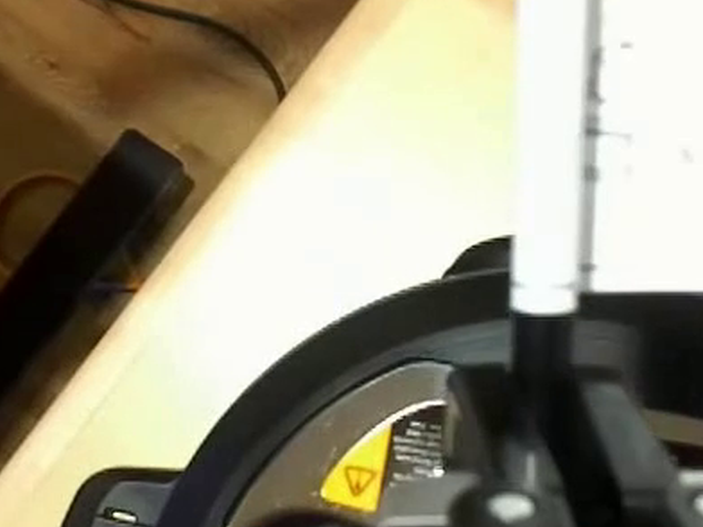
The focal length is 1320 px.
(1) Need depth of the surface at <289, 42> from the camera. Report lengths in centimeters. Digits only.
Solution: 151.0
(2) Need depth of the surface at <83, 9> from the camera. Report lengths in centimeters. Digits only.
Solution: 155.2
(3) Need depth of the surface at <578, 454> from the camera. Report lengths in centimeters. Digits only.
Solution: 15.2
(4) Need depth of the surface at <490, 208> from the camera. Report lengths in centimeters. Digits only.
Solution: 67.5
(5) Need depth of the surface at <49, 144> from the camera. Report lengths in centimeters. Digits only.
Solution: 152.5
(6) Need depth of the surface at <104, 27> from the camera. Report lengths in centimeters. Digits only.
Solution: 154.4
